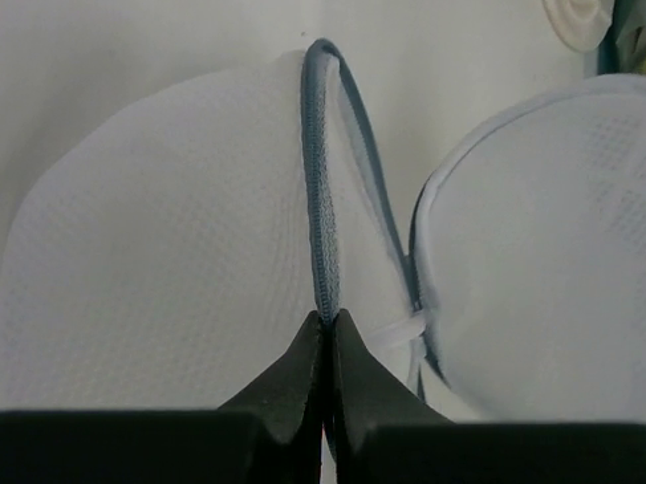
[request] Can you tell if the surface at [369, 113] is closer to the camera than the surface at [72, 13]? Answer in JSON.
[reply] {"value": false}
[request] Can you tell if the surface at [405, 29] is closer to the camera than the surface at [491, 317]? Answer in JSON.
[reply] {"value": false}
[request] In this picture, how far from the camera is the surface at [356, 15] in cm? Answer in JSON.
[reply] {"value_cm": 33}
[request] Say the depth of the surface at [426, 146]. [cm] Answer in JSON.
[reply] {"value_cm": 37}
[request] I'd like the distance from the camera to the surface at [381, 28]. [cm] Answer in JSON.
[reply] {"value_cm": 34}
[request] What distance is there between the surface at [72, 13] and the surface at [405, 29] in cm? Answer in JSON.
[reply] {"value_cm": 22}
